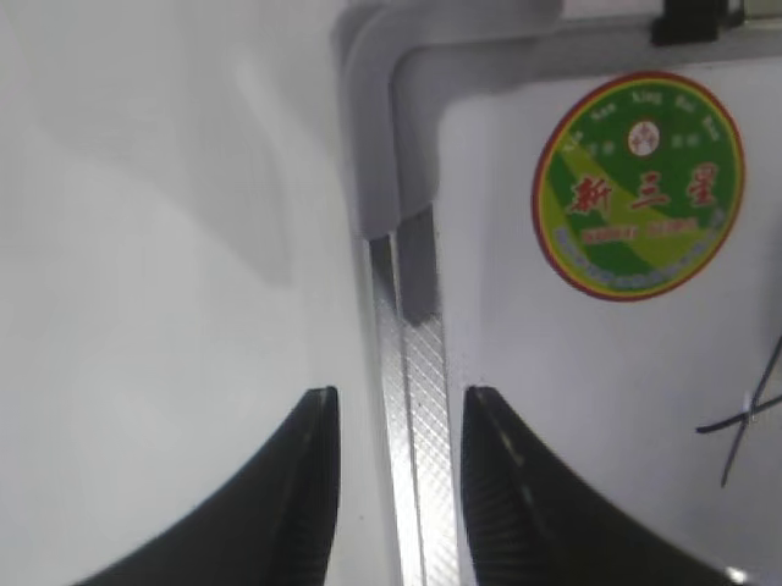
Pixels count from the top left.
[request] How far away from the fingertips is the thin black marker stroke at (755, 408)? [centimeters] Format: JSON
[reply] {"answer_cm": 11.5}
